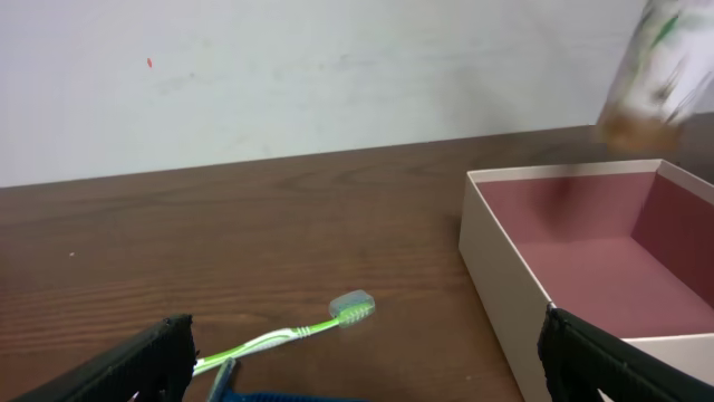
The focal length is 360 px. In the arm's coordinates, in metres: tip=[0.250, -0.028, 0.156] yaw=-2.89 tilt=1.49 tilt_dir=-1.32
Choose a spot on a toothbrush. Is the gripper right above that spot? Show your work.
Toothbrush: pixel (283, 334)
Going straight down, the gripper lands: below the picture
Gap right in the picture ≈ -0.067 m
Gap up in the picture ≈ 0.134 m
Picture right, in the arm's axes = (cos(yaw), sin(yaw)) = (cos(-2.89), sin(-2.89)) = (-0.969, -0.249)
Picture up, in the arm's axes = (-sin(yaw), cos(yaw)) = (0.249, -0.969)
Move = gap right × picture right + gap up × picture up = -0.067 × (-0.969, -0.249) + 0.134 × (0.249, -0.969) = (0.098, -0.113) m
New position = tip + move = (0.250, -0.028) + (0.098, -0.113) = (0.348, -0.141) m
Length of the move = √(0.098² + (-0.113)²) = 0.150 m
Lined up (within 0.02 m)? 0.150 ≥ 0.02, so no
